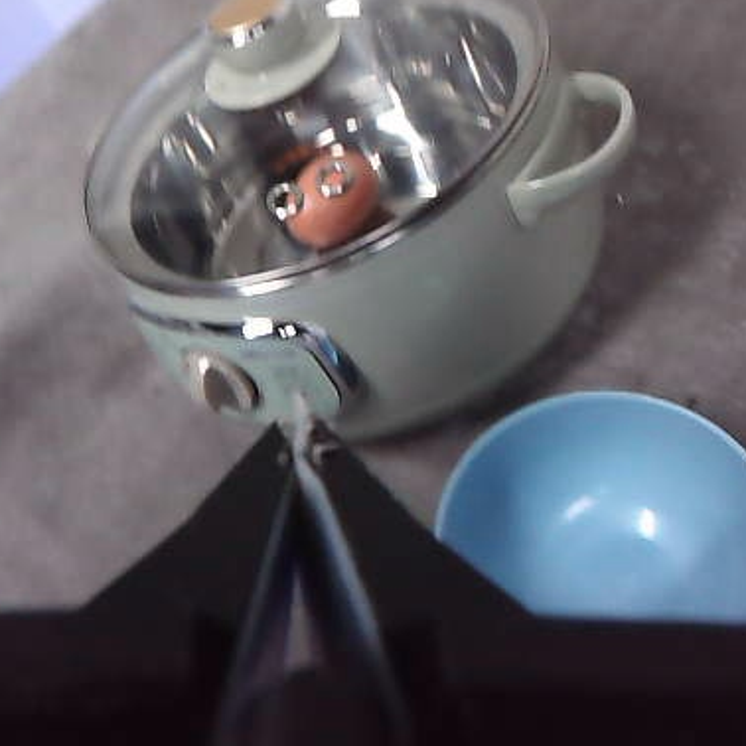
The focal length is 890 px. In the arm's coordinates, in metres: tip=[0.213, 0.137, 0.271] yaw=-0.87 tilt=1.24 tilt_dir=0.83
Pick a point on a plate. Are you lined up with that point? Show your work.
Plate: pixel (614, 512)
Spot straight below the gripper: below the image
Gap right in the image ≈ 0.049 m
Gap up in the image ≈ 0.122 m
Image right, in the arm's axes = (cos(yaw), sin(yaw)) = (cos(-0.87), sin(-0.87)) = (0.645, -0.764)
Image up, in the arm's axes = (-sin(yaw), cos(yaw)) = (0.764, 0.645)
Move = gap right · image right + gap up · image up = 0.049 · (0.645, -0.764) + 0.122 · (0.764, 0.645) = (0.125, 0.041) m
Goal = tip + move = (0.213, 0.137) + (0.125, 0.041) = (0.338, 0.178) m
Distance to move = √(0.125² + 0.041²) = 0.132 m
Lined up (within 0.02 m)? 0.132 ≥ 0.02, so no
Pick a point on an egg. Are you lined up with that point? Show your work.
Egg: pixel (328, 200)
Spot straight below the gripper: below the image
Gap right in the image ≈ -0.046 m
Gap up in the image ≈ 0.288 m
Image right, in the arm's axes = (cos(yaw), sin(yaw)) = (cos(-0.87), sin(-0.87)) = (0.645, -0.764)
Image up, in the arm's axes = (-sin(yaw), cos(yaw)) = (0.764, 0.645)
Move = gap right · image right + gap up · image up = -0.046 · (0.645, -0.764) + 0.288 · (0.764, 0.645) = (0.190, 0.221) m
Goal = tip + move = (0.213, 0.137) + (0.190, 0.221) = (0.403, 0.358) m
Distance to move = √(0.190² + 0.221²) = 0.291 m
Lined up (within 0.02 m)? 0.291 ≥ 0.02, so no
